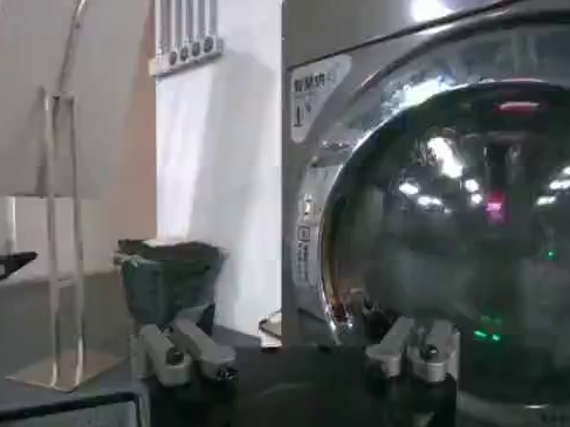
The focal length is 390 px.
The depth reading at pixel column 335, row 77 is 62cm.
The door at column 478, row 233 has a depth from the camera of 52cm.
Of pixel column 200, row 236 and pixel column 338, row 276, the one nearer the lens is pixel column 338, row 276.
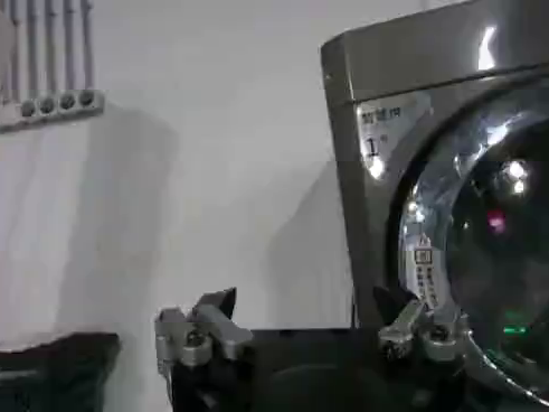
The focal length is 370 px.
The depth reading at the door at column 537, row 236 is 59cm.
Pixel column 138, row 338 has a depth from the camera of 152cm.
